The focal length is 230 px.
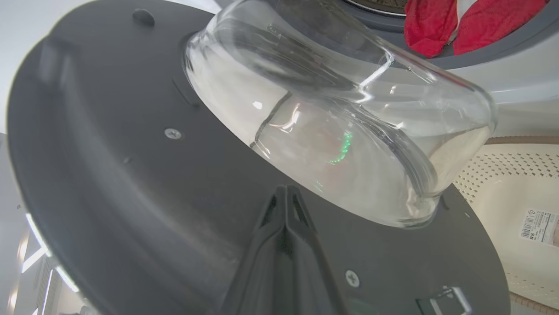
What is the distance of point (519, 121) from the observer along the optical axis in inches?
15.75

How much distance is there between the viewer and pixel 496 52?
280 millimetres

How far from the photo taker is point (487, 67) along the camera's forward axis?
0.32 meters

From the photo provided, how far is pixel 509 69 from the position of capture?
11.75 inches

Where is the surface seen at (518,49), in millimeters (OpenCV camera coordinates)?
(287, -129, 266)

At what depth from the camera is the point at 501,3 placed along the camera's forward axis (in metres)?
0.26

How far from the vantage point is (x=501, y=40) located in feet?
0.88

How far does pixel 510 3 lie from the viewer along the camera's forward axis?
0.823 feet

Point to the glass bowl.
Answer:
(332,128)

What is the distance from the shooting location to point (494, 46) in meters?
0.28
